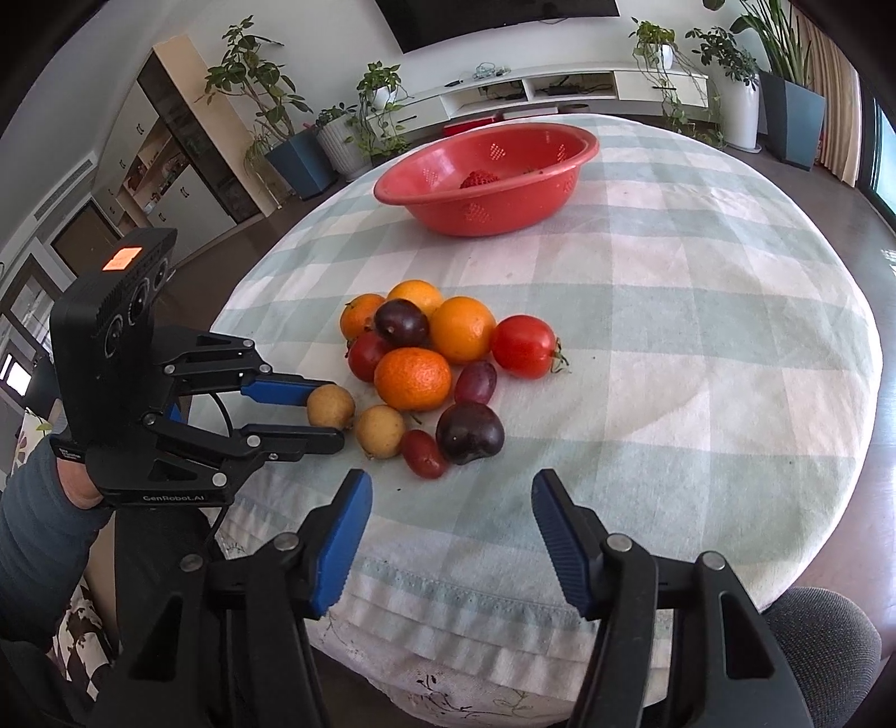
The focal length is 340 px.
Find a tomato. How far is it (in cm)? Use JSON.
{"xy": [524, 342], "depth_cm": 15.9}
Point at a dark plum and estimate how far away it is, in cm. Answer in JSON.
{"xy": [468, 430], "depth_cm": 14.6}
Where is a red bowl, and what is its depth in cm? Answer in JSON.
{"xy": [533, 160], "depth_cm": 28.6}
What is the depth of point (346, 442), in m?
0.190
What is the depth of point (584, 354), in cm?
17.1
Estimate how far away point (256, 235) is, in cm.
233.3
